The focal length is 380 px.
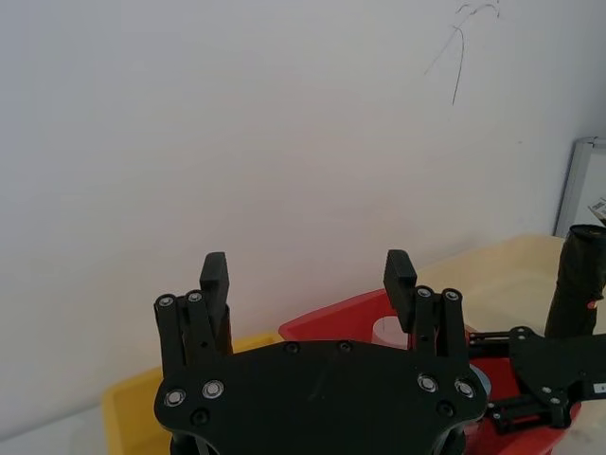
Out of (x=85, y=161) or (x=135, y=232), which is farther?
(x=135, y=232)

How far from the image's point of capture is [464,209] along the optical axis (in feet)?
2.255

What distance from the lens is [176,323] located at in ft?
0.454

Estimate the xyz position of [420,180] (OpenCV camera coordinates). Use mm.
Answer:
(190, -83, 603)

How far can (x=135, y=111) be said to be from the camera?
0.361 m

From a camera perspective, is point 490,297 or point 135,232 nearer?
point 135,232

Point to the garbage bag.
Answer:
(576, 283)

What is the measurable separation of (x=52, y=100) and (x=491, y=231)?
0.754 metres

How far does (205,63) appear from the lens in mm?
382

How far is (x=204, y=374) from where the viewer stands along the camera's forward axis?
10.7 cm

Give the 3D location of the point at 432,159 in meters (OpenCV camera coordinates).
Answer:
(0.208, -0.117, 0.603)

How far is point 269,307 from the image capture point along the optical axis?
516mm

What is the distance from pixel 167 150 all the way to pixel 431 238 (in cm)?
46.8

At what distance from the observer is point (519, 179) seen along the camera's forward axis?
75.6 cm

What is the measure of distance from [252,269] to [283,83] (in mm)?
230

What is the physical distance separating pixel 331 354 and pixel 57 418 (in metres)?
0.436

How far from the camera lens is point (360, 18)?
1.510 feet

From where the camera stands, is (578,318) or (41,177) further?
(578,318)
